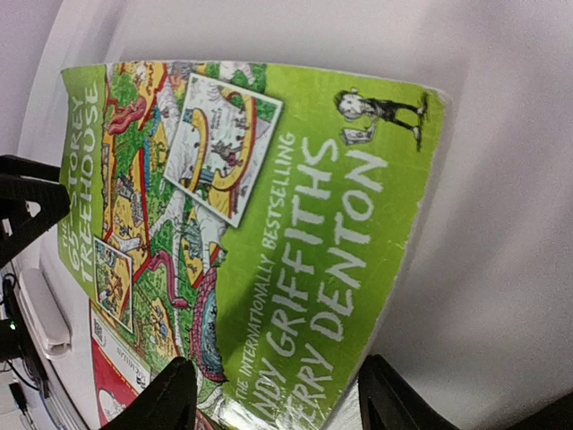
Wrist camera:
> For this image, is the spot at (206, 339) less than 17 cm away from the camera? (Y/N)
Y.
> Which is nearer to the camera, would you say: the spot at (104, 270) or the spot at (467, 367)?
Should be the spot at (467, 367).
> Quick one: the spot at (89, 325) or the spot at (232, 186), which is farther out from the camera?
Probably the spot at (89, 325).
> When you look at this photo, can you tell me which of the two, the spot at (202, 275) or the spot at (320, 116), is positioned farther away from the camera that took it?
The spot at (202, 275) is deeper.
> dist the spot at (206, 339) to the spot at (232, 186)? Use centimeters.
It comes to 5.6 cm.
> What distance is there between the spot at (202, 275) and the spot at (467, 367)? Use centimeters.
I'd say 9.4 cm.
